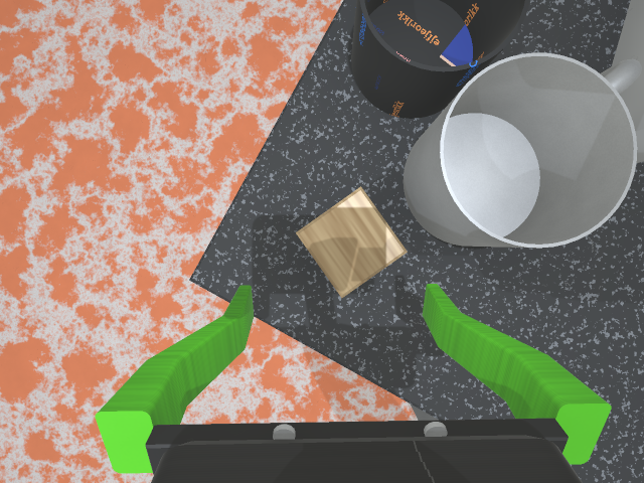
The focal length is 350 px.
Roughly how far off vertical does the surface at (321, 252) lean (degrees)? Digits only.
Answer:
89
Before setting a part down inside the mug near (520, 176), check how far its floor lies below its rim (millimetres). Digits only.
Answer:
61
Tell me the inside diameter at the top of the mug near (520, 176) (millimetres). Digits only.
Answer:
75
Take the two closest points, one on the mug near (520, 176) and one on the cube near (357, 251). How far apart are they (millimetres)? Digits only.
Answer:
22
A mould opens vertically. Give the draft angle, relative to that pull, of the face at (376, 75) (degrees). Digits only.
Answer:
1
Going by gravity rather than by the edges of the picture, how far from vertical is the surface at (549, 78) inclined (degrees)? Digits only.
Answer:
0
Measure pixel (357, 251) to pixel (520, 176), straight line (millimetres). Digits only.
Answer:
109
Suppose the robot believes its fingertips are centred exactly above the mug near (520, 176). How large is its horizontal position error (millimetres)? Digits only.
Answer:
100
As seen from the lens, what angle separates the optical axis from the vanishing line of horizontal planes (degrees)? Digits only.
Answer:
89
